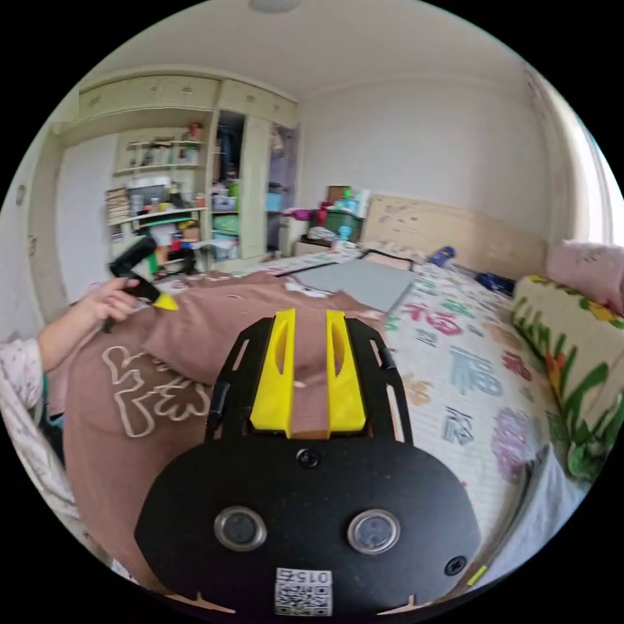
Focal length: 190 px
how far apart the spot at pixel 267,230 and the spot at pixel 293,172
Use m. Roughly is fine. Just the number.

1.3

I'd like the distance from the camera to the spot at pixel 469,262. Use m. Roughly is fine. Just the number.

1.9

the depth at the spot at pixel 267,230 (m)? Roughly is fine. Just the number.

3.7

